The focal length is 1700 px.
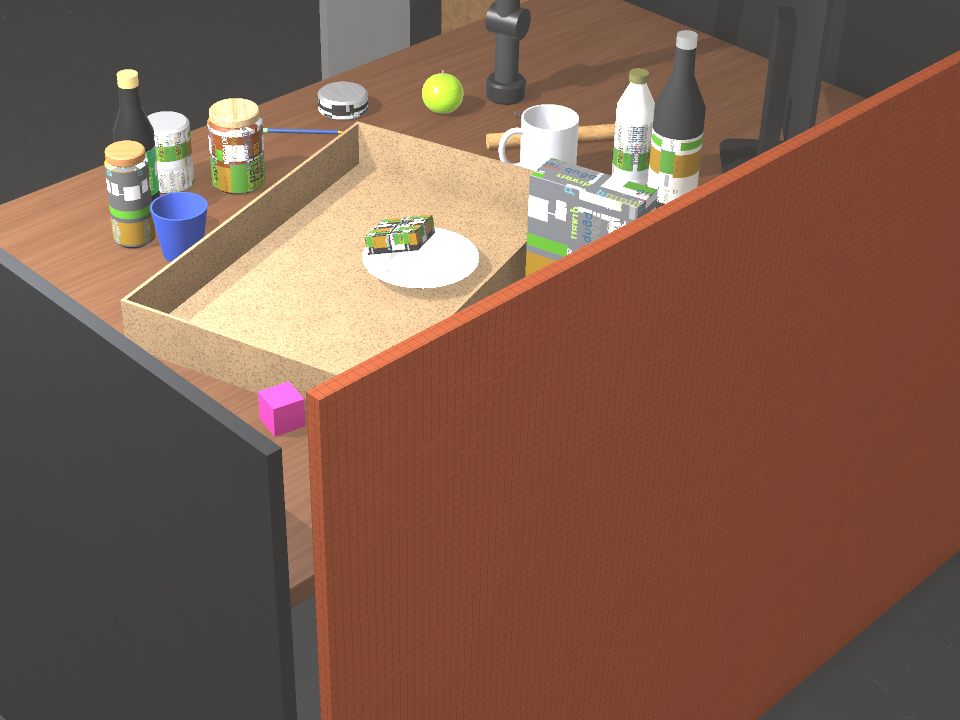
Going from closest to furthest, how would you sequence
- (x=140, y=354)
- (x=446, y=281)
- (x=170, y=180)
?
(x=140, y=354) → (x=446, y=281) → (x=170, y=180)

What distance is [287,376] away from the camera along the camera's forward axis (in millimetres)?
2188

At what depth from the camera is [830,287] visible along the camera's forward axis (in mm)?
2339

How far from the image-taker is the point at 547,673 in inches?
88.01

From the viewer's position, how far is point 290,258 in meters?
2.501

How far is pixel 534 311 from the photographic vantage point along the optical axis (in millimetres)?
1856

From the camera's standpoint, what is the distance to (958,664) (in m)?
2.940

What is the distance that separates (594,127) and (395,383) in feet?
3.889

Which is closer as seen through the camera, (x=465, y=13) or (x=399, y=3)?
(x=465, y=13)

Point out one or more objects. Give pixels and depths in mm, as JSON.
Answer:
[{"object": "can", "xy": [342, 101], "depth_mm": 2848}, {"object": "bottle", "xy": [634, 130], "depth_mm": 2641}]

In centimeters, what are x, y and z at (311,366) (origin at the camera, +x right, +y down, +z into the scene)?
(-21.3, 0.8, 215.6)

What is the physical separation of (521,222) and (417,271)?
216 mm

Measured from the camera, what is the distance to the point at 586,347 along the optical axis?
196.2 cm

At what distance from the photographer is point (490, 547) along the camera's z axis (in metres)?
2.001

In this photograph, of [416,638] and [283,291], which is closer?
[416,638]

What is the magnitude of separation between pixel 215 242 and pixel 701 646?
933mm

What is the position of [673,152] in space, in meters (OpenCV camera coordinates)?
(0.288, -0.308, 2.530)

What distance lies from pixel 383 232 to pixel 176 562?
61.6 cm
